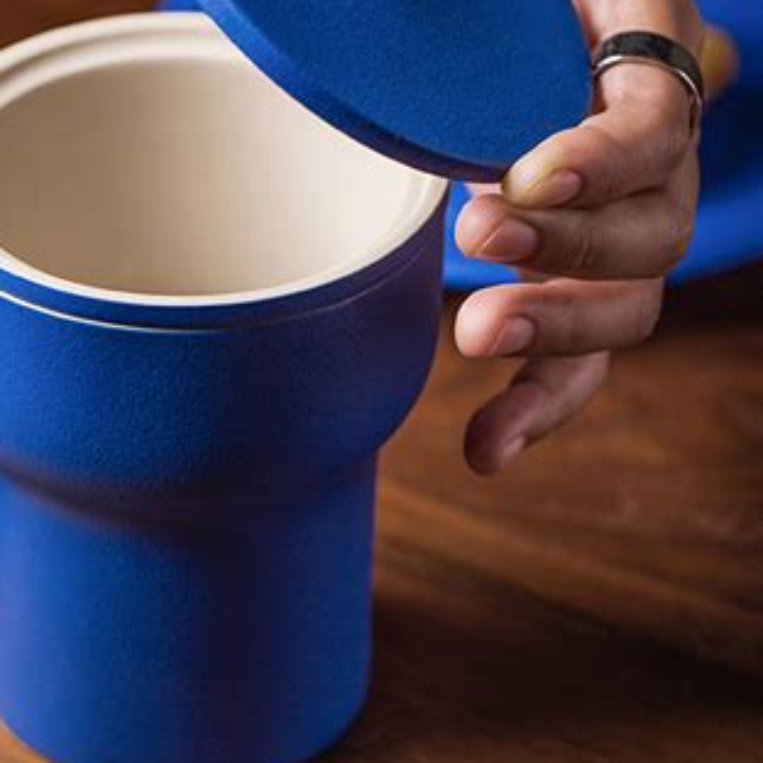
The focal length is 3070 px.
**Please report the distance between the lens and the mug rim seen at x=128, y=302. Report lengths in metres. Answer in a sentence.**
Measured from the camera, the mug rim seen at x=128, y=302 is 0.473 metres away.

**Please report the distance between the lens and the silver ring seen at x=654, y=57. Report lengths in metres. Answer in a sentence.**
Measured from the camera, the silver ring seen at x=654, y=57 is 0.546 metres away.

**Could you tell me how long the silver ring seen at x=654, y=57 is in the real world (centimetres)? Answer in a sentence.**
End to end, the silver ring seen at x=654, y=57 spans about 2.0 centimetres.

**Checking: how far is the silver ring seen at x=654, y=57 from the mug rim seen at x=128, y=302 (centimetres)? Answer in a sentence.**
The actual distance between the silver ring seen at x=654, y=57 and the mug rim seen at x=128, y=302 is close to 12.4 centimetres.

